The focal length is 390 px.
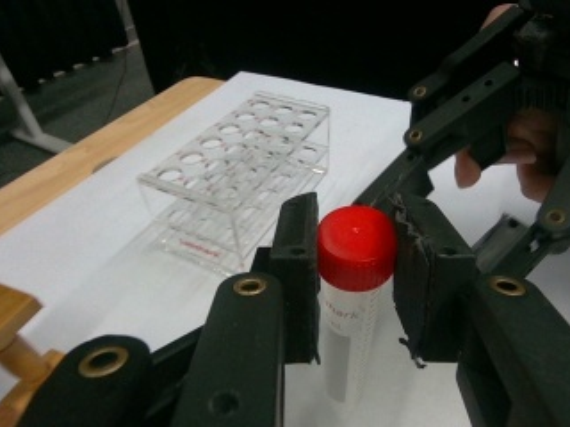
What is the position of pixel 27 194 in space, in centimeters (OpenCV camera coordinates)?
(-26.7, -2.0, 42.6)

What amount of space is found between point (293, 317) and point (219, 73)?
1.530 metres

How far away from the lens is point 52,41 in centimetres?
208.8

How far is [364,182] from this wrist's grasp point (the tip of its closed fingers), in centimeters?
27.4

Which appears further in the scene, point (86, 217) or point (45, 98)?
point (45, 98)

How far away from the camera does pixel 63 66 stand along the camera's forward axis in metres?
2.180

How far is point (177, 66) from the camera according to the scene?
4.795ft

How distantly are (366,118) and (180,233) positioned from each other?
27.0 centimetres

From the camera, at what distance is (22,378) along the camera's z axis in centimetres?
21.2

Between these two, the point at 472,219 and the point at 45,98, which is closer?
the point at 472,219

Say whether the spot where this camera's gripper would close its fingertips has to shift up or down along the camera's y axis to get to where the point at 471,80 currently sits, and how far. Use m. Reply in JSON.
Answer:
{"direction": "up", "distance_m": 0.066}

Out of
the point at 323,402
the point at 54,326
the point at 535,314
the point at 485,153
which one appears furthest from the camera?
the point at 54,326

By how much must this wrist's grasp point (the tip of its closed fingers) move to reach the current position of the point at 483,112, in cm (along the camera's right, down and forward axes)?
(6.1, -4.9, 3.9)

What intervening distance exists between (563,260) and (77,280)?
0.379m

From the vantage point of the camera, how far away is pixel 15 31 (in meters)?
1.935

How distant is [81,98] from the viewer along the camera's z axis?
200.8 centimetres

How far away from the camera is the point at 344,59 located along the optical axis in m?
1.046

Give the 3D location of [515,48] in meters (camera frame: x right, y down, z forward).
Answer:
(0.092, -0.066, 0.146)

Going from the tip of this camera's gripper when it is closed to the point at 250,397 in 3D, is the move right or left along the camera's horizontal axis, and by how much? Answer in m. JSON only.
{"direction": "left", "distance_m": 0.024}

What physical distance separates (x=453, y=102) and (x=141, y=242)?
0.886 feet

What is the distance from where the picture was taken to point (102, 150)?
48.4 centimetres

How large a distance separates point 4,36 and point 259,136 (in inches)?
85.40

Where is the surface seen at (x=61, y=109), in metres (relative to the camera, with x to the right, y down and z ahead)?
(-1.055, -0.495, 1.928)

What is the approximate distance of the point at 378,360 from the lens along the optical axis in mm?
241

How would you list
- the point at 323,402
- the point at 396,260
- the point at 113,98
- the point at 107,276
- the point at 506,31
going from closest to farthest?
the point at 396,260
the point at 506,31
the point at 323,402
the point at 107,276
the point at 113,98

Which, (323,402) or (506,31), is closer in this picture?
(506,31)

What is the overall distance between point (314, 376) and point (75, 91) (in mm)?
2249
